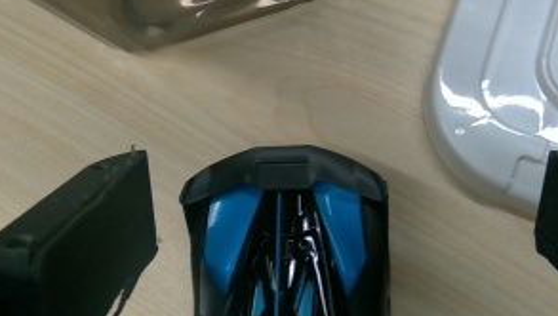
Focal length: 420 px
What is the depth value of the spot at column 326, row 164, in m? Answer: Maybe 0.132 m.
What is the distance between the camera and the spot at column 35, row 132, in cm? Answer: 20.3 cm or so.
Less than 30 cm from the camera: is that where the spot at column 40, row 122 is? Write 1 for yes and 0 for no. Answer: 1
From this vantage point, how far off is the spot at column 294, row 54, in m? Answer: Roughly 0.180 m.
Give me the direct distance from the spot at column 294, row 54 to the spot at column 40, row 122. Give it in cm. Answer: They're about 12.6 cm apart.
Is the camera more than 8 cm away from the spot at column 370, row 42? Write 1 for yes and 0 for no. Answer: 1
